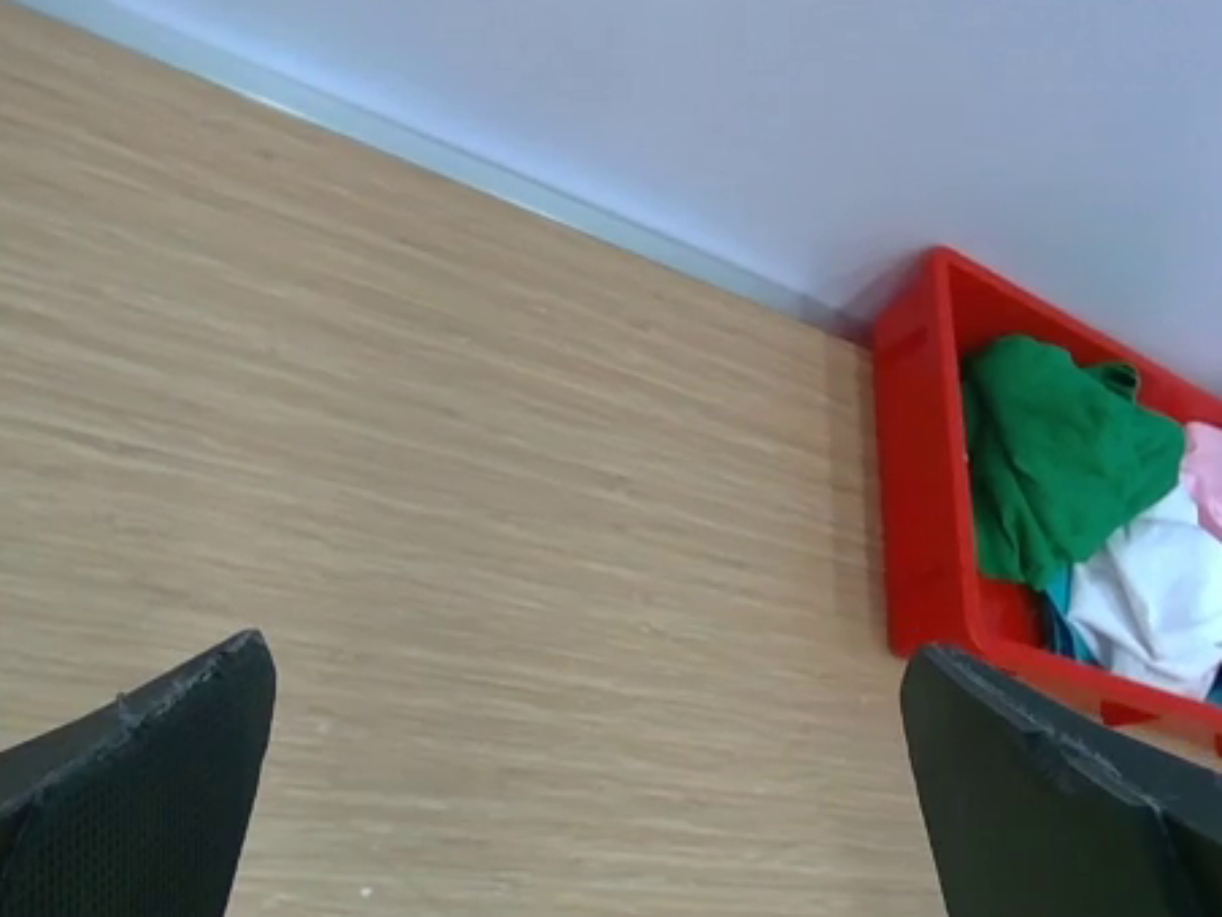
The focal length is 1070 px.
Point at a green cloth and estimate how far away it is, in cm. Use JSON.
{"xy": [1069, 458], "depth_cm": 71.8}
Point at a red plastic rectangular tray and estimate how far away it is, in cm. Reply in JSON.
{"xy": [955, 307], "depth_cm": 75.0}
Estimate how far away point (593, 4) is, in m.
0.541
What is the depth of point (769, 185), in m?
0.663
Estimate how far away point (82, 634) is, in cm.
41.9
